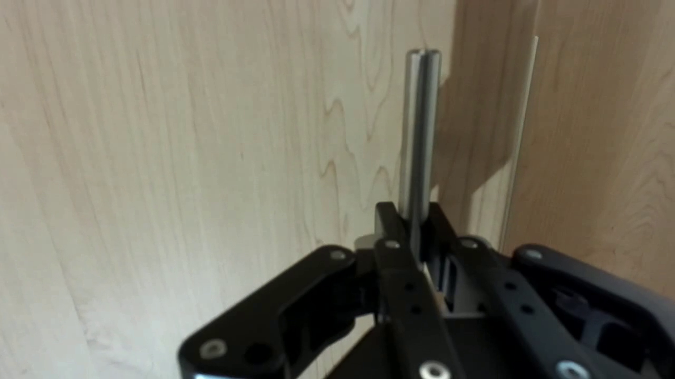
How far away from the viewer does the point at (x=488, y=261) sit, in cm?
The camera is 11.7 cm from the point at (x=488, y=261).
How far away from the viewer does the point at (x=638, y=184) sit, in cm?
The camera is 34.8 cm from the point at (x=638, y=184).
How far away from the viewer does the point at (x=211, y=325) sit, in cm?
The camera is 9.0 cm from the point at (x=211, y=325).
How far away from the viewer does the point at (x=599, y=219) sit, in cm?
The camera is 35.8 cm from the point at (x=599, y=219).
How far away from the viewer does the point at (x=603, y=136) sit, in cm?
The camera is 32.6 cm from the point at (x=603, y=136).
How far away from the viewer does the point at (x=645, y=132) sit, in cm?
The camera is 33.0 cm from the point at (x=645, y=132).
